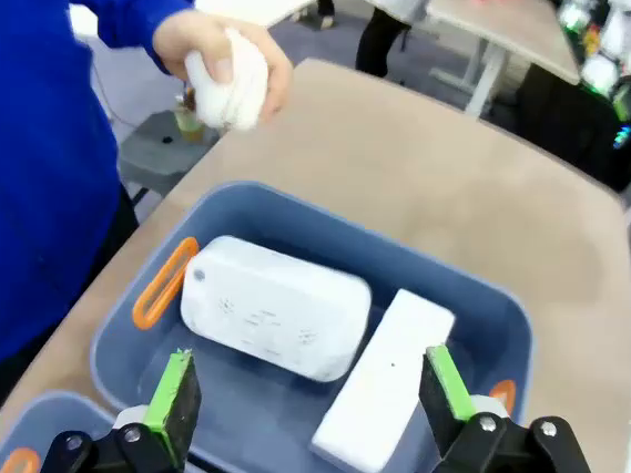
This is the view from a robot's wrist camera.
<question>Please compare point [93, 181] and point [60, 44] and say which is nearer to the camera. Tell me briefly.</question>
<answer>The closer one is point [60, 44].</answer>
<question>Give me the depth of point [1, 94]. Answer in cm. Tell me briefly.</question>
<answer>Estimated at 24.6 cm.</answer>
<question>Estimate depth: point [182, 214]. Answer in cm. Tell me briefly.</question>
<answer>Approximately 42.4 cm.</answer>
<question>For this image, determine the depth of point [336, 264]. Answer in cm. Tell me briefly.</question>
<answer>Estimated at 36.6 cm.</answer>
